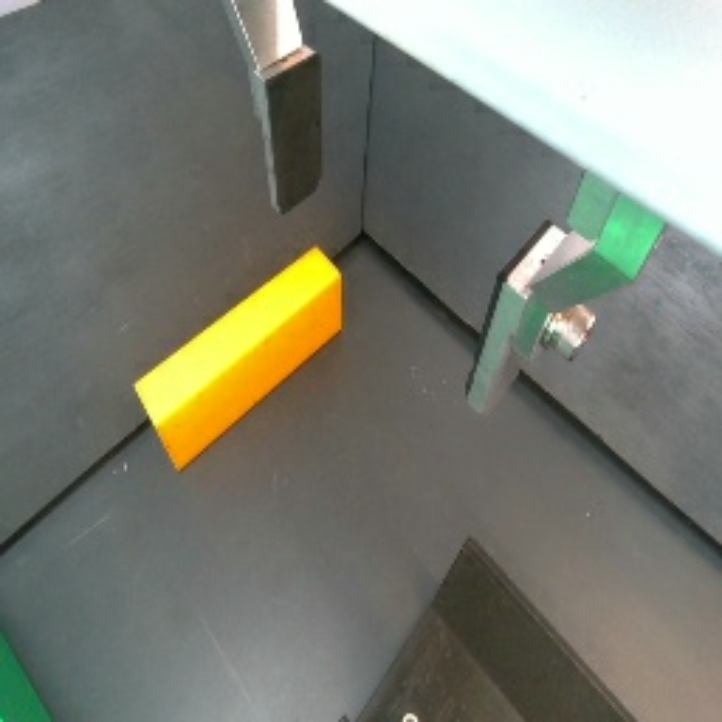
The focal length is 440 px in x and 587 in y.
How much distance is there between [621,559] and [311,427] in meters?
0.21

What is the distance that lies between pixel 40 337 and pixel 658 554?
1.351ft

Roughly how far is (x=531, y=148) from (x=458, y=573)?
0.792 feet

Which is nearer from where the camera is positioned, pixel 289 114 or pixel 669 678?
pixel 289 114

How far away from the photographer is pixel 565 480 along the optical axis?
0.30m

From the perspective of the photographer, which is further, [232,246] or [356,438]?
[232,246]

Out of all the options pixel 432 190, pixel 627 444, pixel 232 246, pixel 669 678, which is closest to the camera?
pixel 669 678

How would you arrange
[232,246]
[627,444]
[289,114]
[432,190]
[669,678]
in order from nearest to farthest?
[289,114]
[669,678]
[627,444]
[232,246]
[432,190]

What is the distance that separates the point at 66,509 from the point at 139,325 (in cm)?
10.4

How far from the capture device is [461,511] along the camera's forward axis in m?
0.29

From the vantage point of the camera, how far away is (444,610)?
256mm

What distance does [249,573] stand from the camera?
0.28m

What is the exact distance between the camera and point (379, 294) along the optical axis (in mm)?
385

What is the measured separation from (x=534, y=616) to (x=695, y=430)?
15.1 centimetres

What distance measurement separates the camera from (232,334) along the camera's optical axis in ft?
0.99

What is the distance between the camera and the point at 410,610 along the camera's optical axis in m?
0.27

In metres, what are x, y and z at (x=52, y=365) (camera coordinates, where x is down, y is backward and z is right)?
(0.001, -0.287, -0.197)

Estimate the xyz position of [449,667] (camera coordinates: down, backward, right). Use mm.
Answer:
(127, -246, 54)

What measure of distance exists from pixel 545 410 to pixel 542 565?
3.56 inches

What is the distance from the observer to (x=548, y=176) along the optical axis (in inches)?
12.92

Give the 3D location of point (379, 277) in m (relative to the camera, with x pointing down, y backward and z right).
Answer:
(-0.058, -0.394, 0.024)

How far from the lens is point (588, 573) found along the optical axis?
27.5 cm

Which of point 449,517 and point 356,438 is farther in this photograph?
point 356,438
